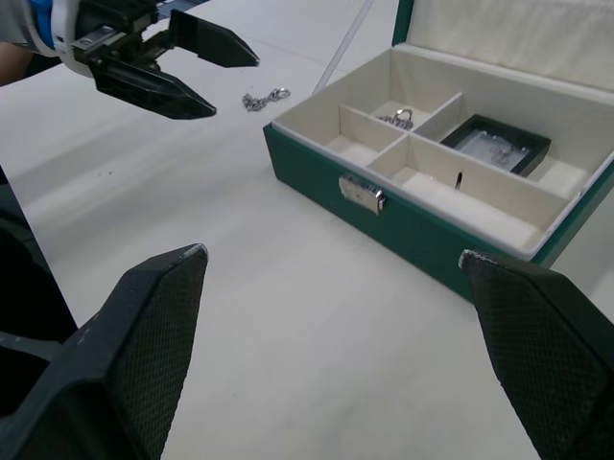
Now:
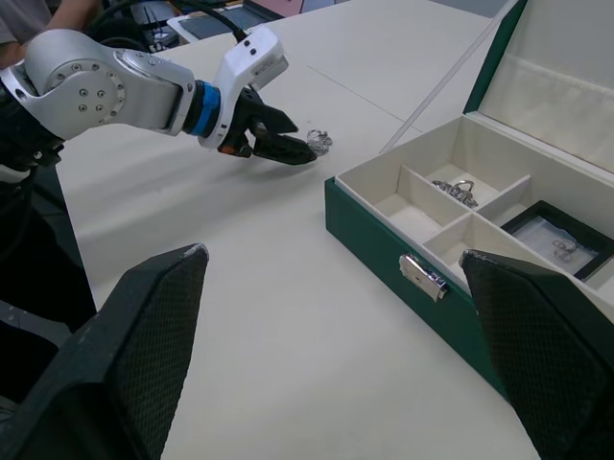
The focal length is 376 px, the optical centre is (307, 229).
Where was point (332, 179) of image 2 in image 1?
[269, 125]
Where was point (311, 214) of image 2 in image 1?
[261, 168]
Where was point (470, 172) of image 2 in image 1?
[410, 103]
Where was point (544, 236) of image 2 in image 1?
[481, 146]
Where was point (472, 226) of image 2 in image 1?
[411, 147]
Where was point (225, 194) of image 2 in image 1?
[177, 165]
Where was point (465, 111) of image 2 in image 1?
[394, 44]
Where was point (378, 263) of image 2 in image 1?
[326, 195]
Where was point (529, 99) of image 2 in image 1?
[449, 19]
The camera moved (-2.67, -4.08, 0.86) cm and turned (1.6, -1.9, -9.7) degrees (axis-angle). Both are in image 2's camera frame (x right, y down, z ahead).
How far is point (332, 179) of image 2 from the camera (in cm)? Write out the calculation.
Match in image 1: (269, 125)
Lens distortion: small
Without the rotation = (269, 125) rotated by (-1.6, 1.9, 9.7) degrees = (299, 133)
Parallax in y = 133 - 179 = -46 px
Pixels from centre = 133 - 229 = -96 px
Depth = (focal length * move down - pixels from centre * move ahead) / parallax = (376 * (-4.08) - (-96) * 0.86) / (-46) = (-1534.08 - (-82.56)) / (-46) = -1451.52 / (-46) = 31.6 cm
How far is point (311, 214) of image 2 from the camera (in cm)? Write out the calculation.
Match in image 1: (261, 168)
Lens distortion: small
Without the rotation = (261, 168) rotated by (-1.6, 1.9, 9.7) degrees = (284, 173)
Parallax in y = 173 - 214 = -41 px
Pixels from centre = 173 - 229 = -56 px
Depth = (focal length * move down - pixels from centre * move ahead) / parallax = (376 * (-4.08) - (-56) * 0.86) / (-41) = (-1534.08 - (-48.16)) / (-41) = -1485.92 / (-41) = 36.2 cm
